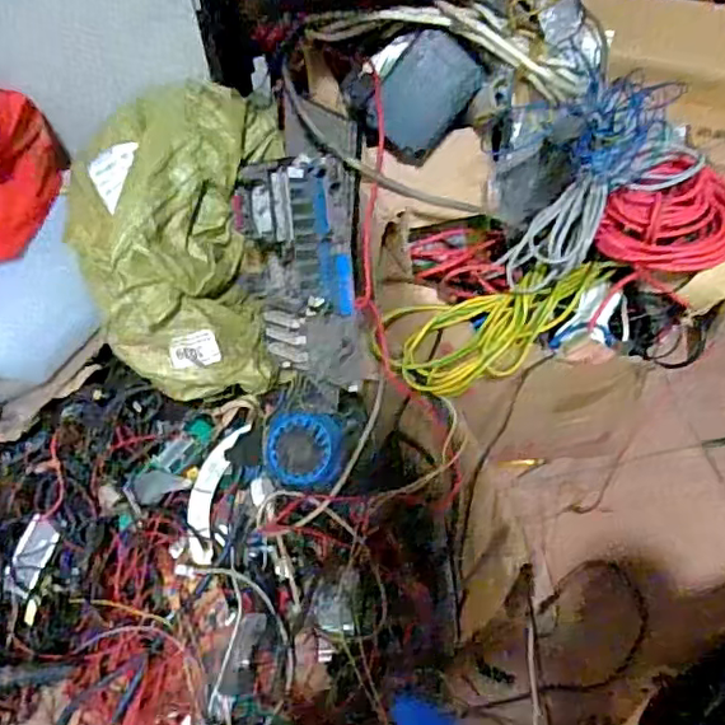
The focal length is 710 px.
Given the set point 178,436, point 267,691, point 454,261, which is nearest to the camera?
point 454,261

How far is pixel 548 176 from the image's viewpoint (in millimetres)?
715

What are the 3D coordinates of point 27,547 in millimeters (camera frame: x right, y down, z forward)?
(-376, 208, 799)

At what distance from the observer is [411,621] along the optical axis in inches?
32.08

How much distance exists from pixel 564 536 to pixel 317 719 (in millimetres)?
390

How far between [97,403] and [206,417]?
0.14 metres

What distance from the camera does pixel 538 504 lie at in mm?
957

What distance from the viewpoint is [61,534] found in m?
0.82

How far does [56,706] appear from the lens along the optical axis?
0.79 meters

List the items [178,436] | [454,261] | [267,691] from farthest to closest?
[178,436]
[267,691]
[454,261]

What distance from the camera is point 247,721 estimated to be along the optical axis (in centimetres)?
80.9

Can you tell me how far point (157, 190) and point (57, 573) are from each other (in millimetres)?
444

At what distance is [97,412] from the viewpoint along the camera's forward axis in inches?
33.97

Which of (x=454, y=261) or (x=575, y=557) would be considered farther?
(x=575, y=557)

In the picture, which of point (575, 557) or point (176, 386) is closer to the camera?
point (176, 386)

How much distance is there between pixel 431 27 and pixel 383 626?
25.15 inches

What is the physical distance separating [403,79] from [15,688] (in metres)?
0.75

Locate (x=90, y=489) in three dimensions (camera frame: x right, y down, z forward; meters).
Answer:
(-0.322, 0.150, 0.844)

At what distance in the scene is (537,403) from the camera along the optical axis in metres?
0.88

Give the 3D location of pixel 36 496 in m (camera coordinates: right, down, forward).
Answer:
(-0.373, 0.153, 0.814)

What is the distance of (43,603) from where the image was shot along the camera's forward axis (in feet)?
2.61

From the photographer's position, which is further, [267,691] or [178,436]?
[178,436]

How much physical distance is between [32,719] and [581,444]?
0.72 m
